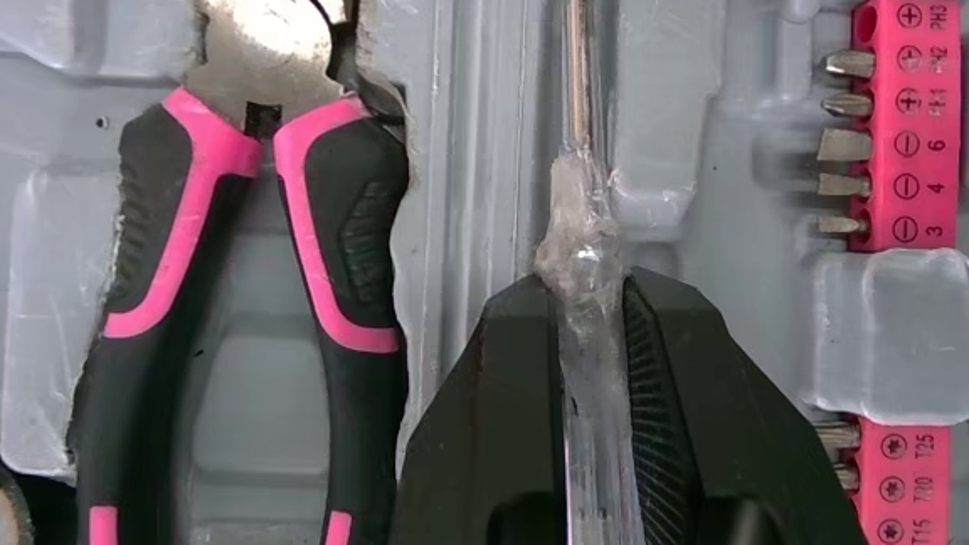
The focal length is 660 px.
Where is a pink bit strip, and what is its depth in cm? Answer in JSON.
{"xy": [222, 152], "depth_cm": 11.2}
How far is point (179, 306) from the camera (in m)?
0.115
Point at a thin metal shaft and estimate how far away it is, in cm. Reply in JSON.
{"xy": [577, 22], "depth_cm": 11.8}
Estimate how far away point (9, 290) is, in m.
0.118
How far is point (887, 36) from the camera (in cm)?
11.7
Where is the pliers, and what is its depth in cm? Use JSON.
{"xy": [275, 2], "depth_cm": 11.4}
